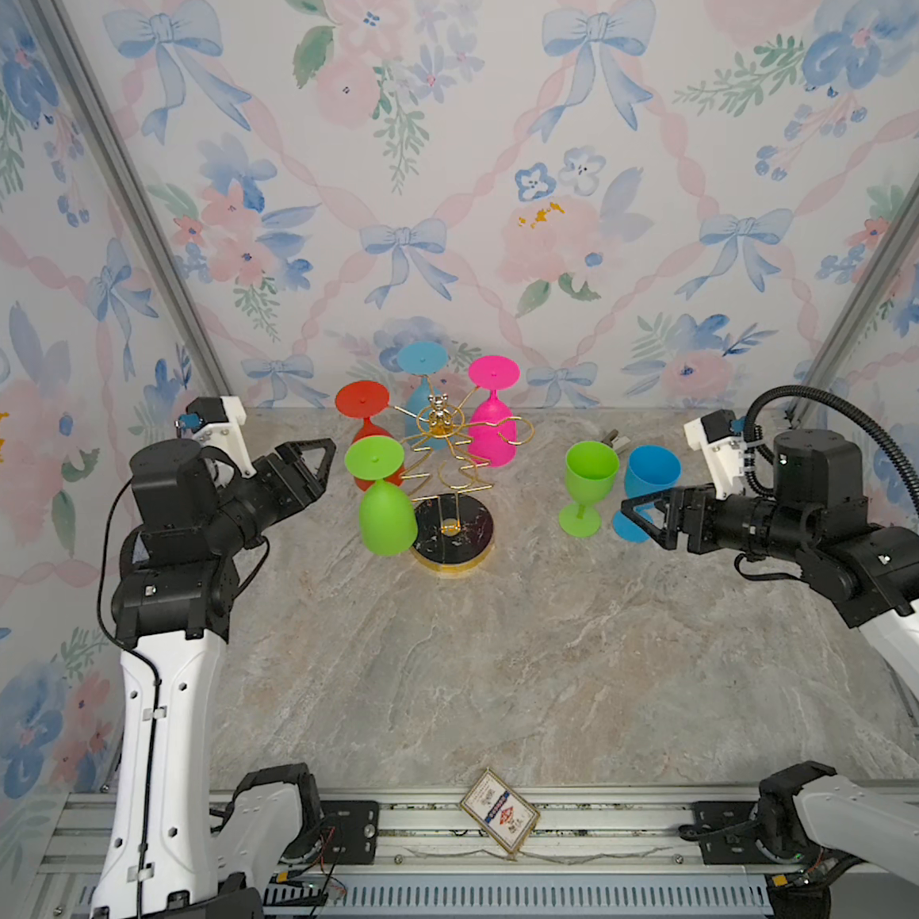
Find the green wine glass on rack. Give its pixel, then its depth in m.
(387, 518), 0.818 m
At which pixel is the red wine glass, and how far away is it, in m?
(365, 400), 0.827 m
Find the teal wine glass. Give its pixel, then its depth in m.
(422, 360), 0.881 m
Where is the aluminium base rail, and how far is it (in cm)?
(598, 855), 74.4 cm
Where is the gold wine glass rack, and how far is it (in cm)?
(453, 528), 102.4 cm
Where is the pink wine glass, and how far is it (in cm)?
(494, 424), 80.7 cm
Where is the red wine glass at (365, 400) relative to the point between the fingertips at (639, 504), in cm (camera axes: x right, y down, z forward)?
-34.8, -13.9, 13.2
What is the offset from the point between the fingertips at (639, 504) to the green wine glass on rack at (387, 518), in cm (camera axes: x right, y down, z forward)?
-31.5, 2.6, 12.3
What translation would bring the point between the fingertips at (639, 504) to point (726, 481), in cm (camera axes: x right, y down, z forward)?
7.0, -2.8, -7.8
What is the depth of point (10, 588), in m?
0.672
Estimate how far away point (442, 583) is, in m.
0.990
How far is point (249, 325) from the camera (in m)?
1.104
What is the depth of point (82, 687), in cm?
80.2
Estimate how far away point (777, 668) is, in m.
0.901
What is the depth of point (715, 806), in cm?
77.6
